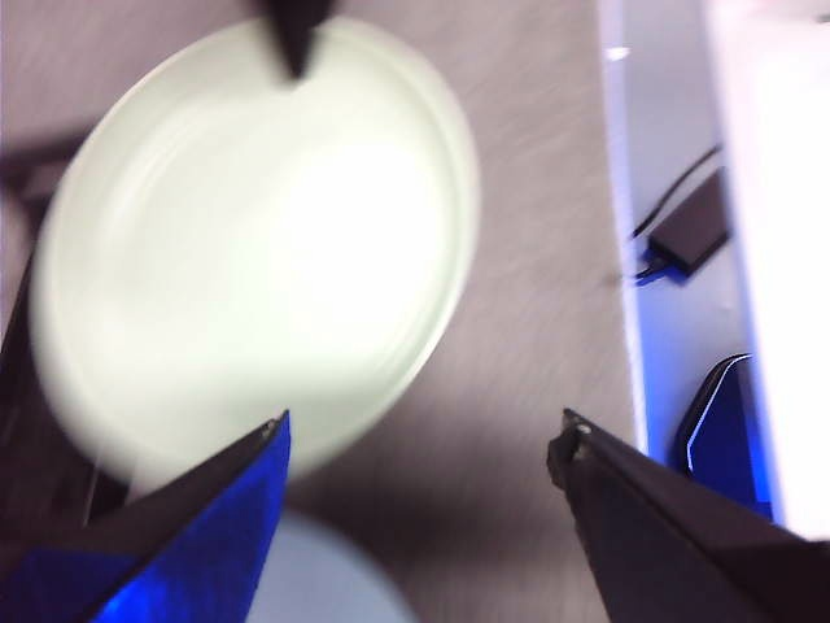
For this frame, decide whether the end effector is aligned with the green plate at (247, 260) to within 4 centimetres. Return a boolean.
Answer: false
depth of the green plate at (247, 260)
In cm, please.
Answer: The camera is 25.9 centimetres from the green plate at (247, 260).
